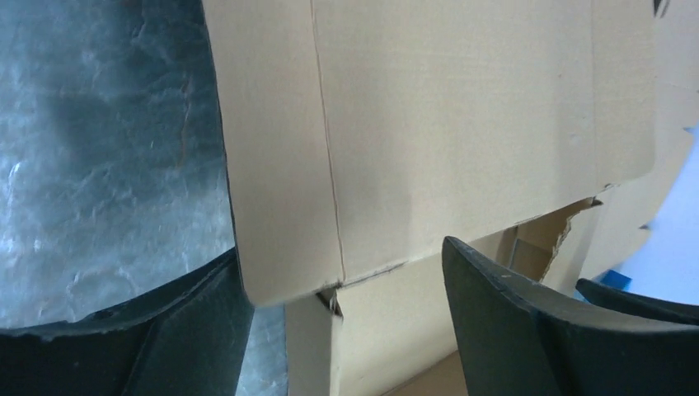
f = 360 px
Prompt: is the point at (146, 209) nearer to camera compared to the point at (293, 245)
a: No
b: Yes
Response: a

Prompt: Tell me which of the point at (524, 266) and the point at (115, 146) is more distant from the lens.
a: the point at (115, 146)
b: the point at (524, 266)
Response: b

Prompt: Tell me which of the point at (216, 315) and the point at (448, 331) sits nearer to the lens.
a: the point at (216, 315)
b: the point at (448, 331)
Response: a

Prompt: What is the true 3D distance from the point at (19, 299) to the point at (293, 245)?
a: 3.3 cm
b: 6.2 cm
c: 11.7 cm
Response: c

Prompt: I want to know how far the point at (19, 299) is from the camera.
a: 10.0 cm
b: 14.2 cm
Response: b

